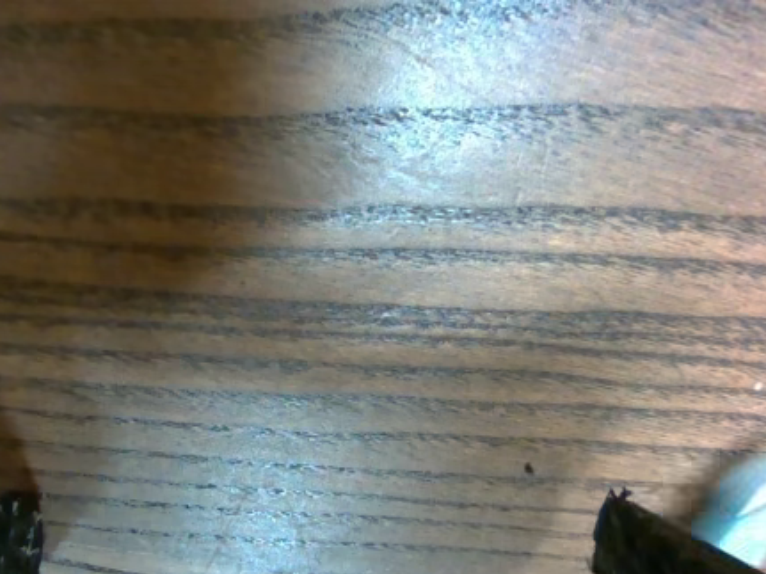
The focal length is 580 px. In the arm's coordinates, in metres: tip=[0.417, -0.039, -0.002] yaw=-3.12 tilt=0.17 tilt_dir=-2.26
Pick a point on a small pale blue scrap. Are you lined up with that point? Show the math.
Small pale blue scrap: pixel (763, 507)
Where the gripper would land: (314, 501)
Offset right in the image ≈ 0.090 m
Offset up in the image ≈ -0.008 m
Image right, in the arm's axes = (cos(yaw), sin(yaw)) = (cos(-3.12), sin(-3.12)) = (-1.000, -0.022)
Image up, in the arm's axes = (-sin(yaw), cos(yaw)) = (0.022, -1.000)
Move = offset right · image right + offset up · image up = 0.090 · (-1.000, -0.022) + (-0.008) · (0.022, -1.000) = (-0.090, 0.006) m
Goal = tip + move = (0.417, -0.039) + (-0.090, 0.006) = (0.327, -0.033) m
Length of the move = √((-0.090)² + 0.006²) = 0.090 m
Lined up (within 0.02 m)? 0.090 ≥ 0.02, so no
